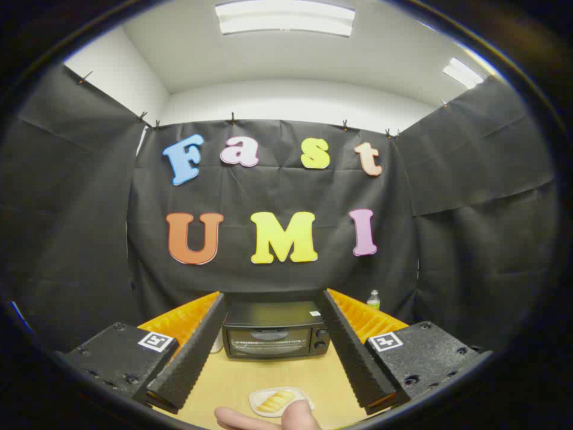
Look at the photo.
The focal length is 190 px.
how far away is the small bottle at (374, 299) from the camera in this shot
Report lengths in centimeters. Approximately 68.6 cm.
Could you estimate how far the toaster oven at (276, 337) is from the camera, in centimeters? It's about 43.1 cm away.
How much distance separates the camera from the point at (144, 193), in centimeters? Looks like 84.1 cm.
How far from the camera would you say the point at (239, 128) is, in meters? The camera is 1.103 m from the point at (239, 128).
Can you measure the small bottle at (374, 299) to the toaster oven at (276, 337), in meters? Around 0.483 m, point to point.
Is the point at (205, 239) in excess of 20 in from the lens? Yes
